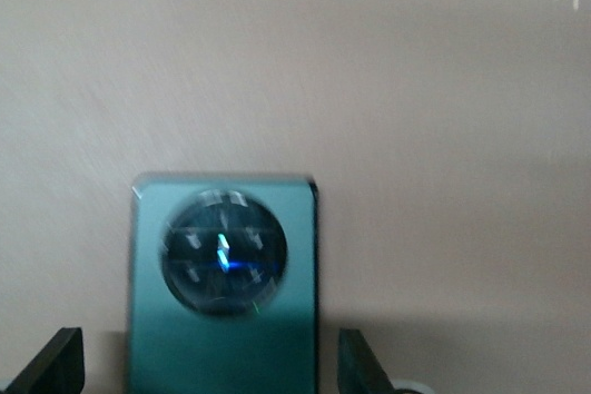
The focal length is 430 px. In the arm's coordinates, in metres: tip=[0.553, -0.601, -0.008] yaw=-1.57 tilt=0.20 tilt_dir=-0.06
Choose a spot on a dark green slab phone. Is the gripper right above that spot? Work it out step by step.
Dark green slab phone: pixel (224, 332)
Going straight down, the gripper lands at: (211, 338)
Offset right in the image: about 0.006 m
Offset up in the image: about 0.004 m
Image right, in the arm's axes = (cos(yaw), sin(yaw)) = (cos(-1.57), sin(-1.57)) = (0.001, -1.000)
Image up, in the arm's axes = (-sin(yaw), cos(yaw)) = (1.000, 0.001)
Move = offset right * image right + offset up * image up = 0.006 * (0.001, -1.000) + 0.004 * (1.000, 0.001) = (0.004, -0.006) m
New position = tip + move = (0.553, -0.601) + (0.004, -0.006) = (0.557, -0.607) m
Distance to move = sqrt(0.004^2 + (-0.006)^2) = 0.007 m
Lined up (within 0.02 m)? 0.007 < 0.02, so yes
